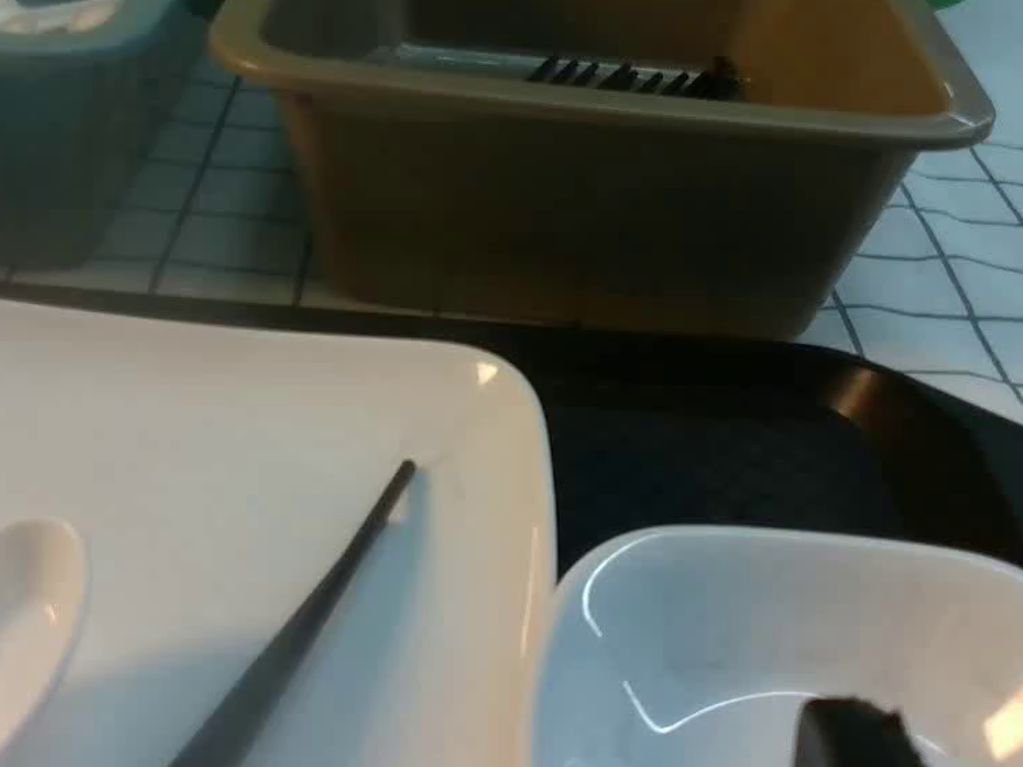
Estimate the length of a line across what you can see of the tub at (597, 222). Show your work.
True size ≈ 20.0 cm
Opposite edges: (292, 143), (971, 143)
Apparent size = 971 - 292 = 679 px
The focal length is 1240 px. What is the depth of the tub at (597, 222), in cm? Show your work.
Distance from the camera = focal length × true size / apparent size = 1240 × 20.0 / 679 = 36.5 cm
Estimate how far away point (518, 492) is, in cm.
33.7
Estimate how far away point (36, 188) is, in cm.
39.5
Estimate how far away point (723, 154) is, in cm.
36.7
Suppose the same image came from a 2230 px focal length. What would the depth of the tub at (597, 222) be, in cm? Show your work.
Distance from the camera = focal length × true size / apparent size = 2230 × 20.0 / 679 = 65.7 cm
